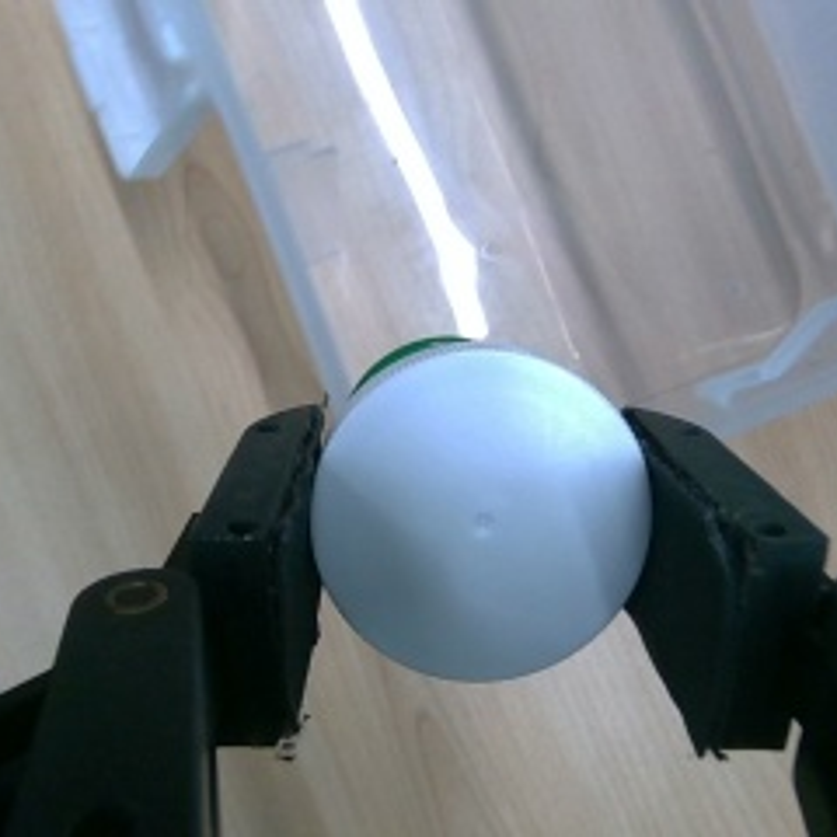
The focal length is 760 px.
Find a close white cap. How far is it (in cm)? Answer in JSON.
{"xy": [483, 483], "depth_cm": 8.8}
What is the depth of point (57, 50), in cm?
27.1
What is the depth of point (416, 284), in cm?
27.5
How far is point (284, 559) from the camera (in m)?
0.077
